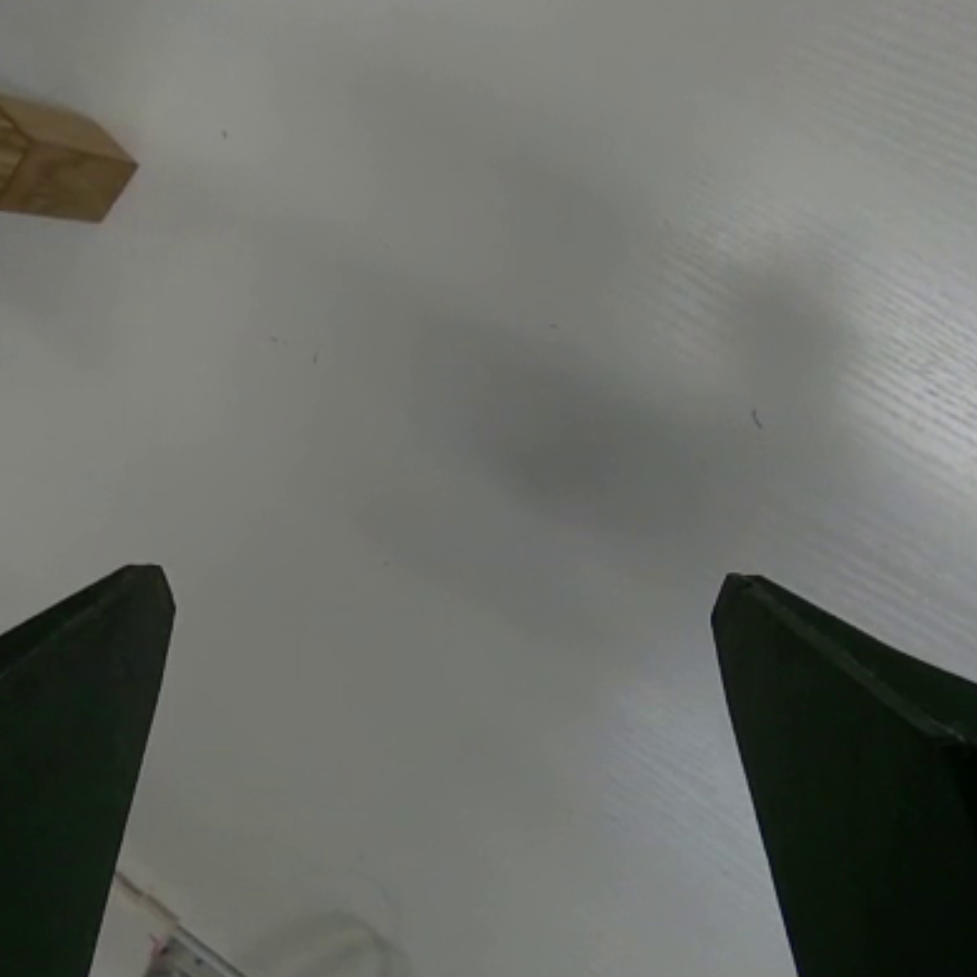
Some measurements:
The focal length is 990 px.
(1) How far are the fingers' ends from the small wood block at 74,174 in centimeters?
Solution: I estimate 27.7 centimeters.
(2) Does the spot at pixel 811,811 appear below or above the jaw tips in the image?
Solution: In the image, the spot at pixel 811,811 is below the jaw tips.
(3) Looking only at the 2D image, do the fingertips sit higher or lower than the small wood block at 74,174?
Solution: In the 2D image, the fingertips appear lower than the small wood block at 74,174.
